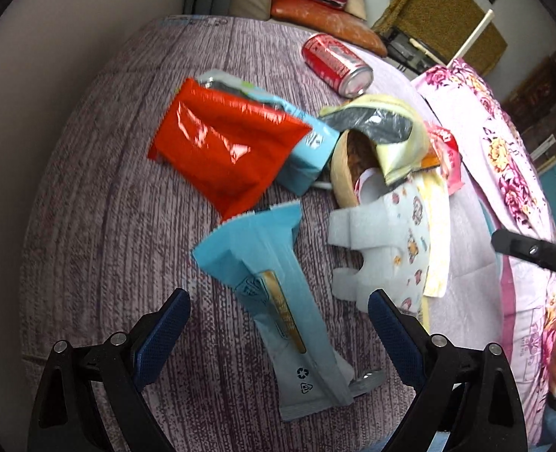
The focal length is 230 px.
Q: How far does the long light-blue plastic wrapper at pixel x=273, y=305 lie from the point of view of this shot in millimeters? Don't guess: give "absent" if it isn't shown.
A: 102 millimeters
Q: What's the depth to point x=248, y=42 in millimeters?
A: 256 millimeters
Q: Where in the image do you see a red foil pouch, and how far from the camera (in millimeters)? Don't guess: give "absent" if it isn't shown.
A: x=224, y=150, 112 millimeters
